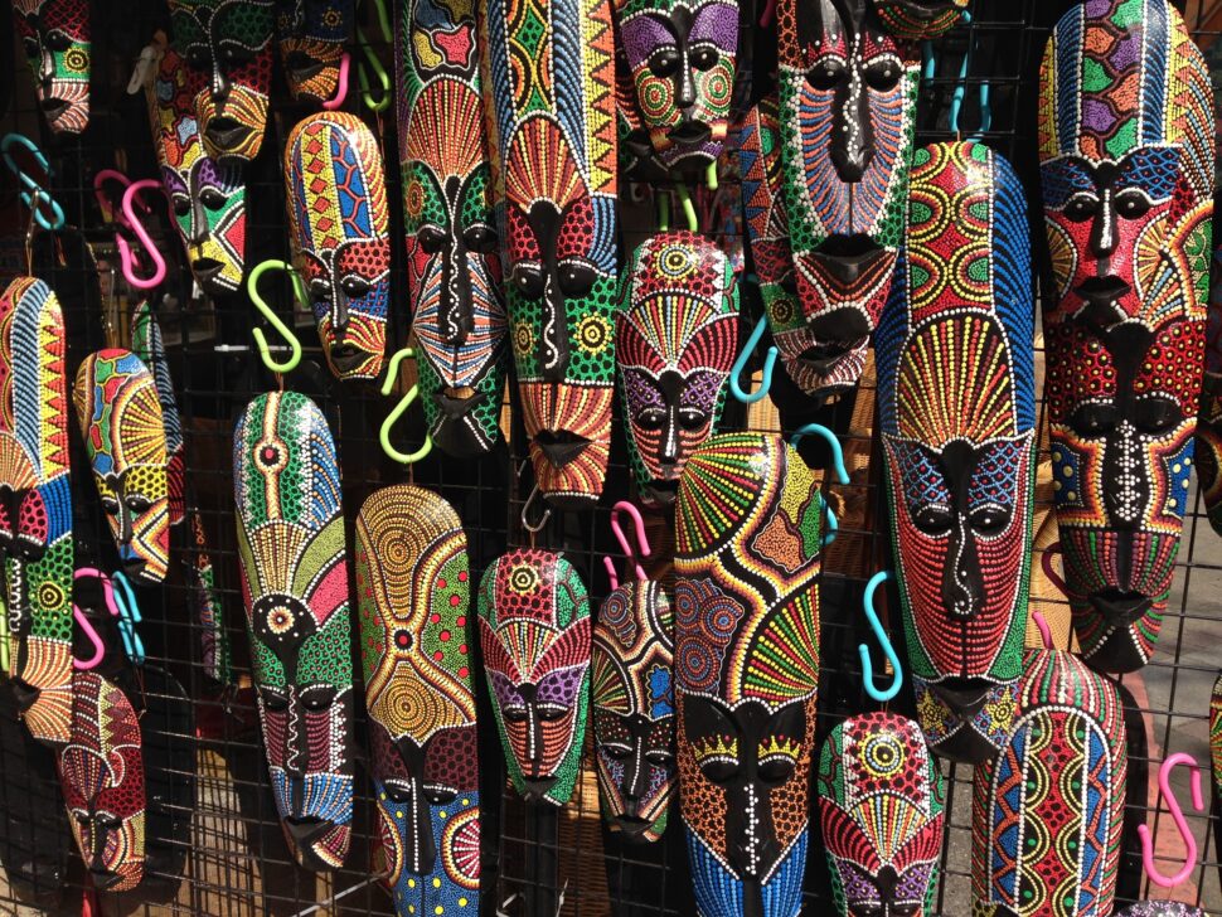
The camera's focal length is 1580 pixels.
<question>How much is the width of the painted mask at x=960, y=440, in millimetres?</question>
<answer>Maybe 117mm.</answer>
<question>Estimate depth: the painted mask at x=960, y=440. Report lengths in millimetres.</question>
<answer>It's roughly 1258mm from the lens.</answer>
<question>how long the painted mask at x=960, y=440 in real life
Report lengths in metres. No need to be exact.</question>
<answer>Maybe 0.49m.</answer>
